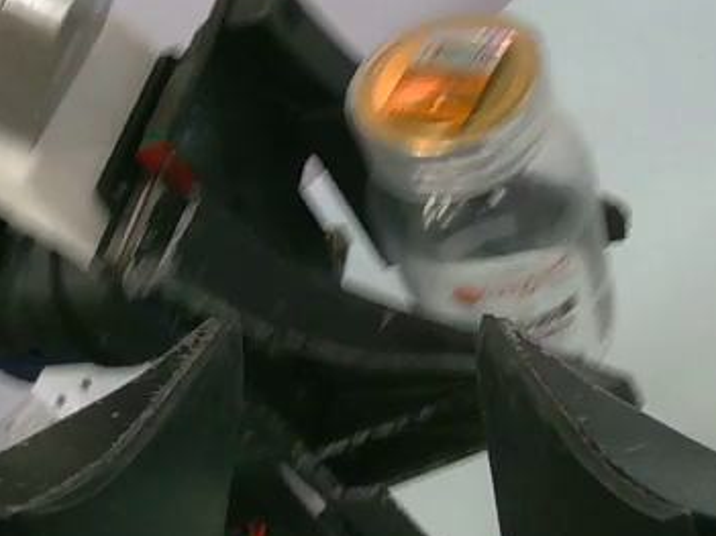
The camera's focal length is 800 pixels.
Is it the case that the surface at (94, 131) is closer to the camera than the surface at (296, 184)? True or false?
True.

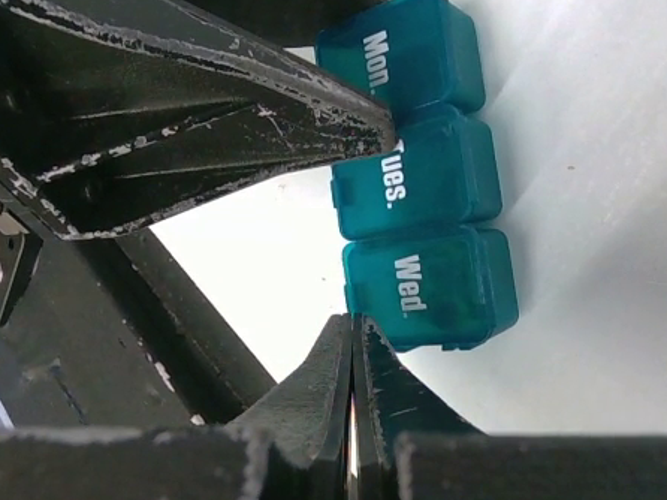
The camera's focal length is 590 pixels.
Is it the case that the surface at (471, 310) is closer to the camera than the surface at (136, 44)? True or false?
False.

